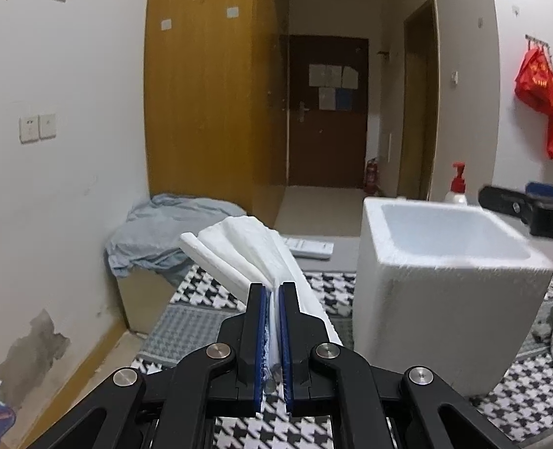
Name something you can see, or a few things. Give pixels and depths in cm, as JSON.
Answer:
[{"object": "folded white foam sheet", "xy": [249, 250], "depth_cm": 15.0}, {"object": "black-and-white houndstooth cloth", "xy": [269, 436], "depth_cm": 22.7}]

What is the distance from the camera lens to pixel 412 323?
0.22m

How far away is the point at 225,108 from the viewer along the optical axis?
140.5 centimetres

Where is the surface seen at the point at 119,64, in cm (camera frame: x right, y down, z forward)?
(-73.7, -74.7, 113.1)

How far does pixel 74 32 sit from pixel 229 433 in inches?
51.18

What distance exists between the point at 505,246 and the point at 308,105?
3.83m

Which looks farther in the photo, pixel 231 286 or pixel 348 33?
pixel 348 33

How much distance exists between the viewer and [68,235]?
0.96 metres

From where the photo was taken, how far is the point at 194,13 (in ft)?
4.04

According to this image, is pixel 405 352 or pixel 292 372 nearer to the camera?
pixel 292 372

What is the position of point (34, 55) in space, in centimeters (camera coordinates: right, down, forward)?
(-79.7, -55.1, 63.1)

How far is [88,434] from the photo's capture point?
48mm

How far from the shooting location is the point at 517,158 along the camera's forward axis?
1203 mm

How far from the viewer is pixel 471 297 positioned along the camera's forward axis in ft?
0.66

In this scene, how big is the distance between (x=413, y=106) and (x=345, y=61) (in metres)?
1.41

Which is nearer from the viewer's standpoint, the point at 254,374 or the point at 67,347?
the point at 254,374

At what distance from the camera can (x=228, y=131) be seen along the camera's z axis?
57.04 inches

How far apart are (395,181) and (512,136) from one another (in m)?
1.87
